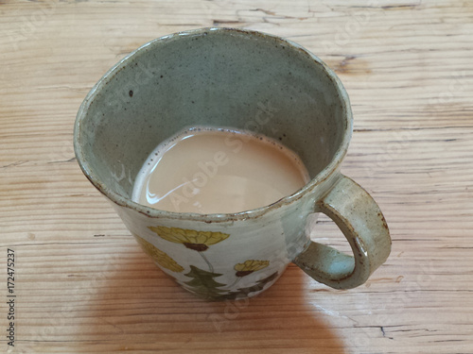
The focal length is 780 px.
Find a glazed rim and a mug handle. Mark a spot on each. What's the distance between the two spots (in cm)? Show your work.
Glazed rim: at (195, 215), depth ≈ 23.9 cm
Mug handle: at (357, 234), depth ≈ 25.3 cm
Offset in the image plane ≈ 5.2 cm
Depth offset = 25.3 − 23.9 = 1.4 cm
Straight-line distance = √(offset in the image plane² + depth offset²) = √(5.2² + 1.4²) = 5.4 cm
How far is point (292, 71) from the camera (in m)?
0.304
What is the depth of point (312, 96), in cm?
30.1
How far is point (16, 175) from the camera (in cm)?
33.8
